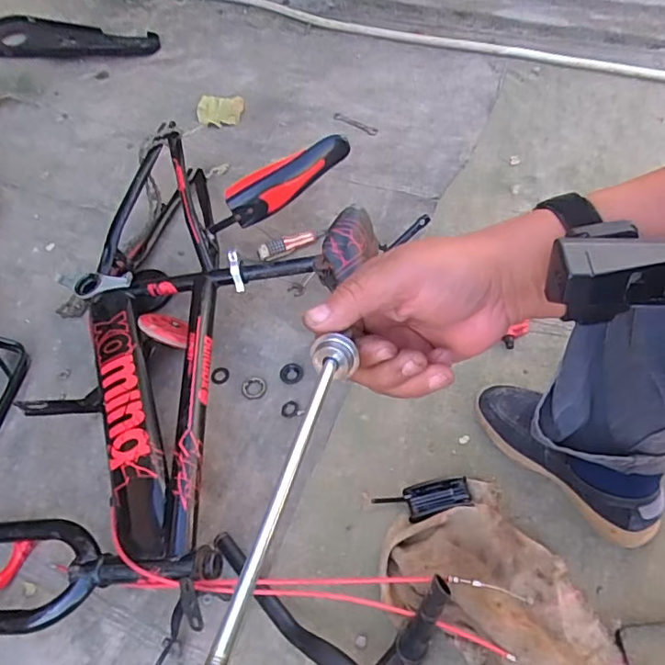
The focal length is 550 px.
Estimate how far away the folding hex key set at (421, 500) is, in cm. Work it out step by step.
Edge pixels: (381, 504), (463, 476)
Physical size ≈ 11.6 cm
Apparent size = √((463 - 381)² + (504 - 476)²) = 87 px
Distance = focal length · physical size / apparent size = 550 · 11.6 / 87 = 73.3 cm
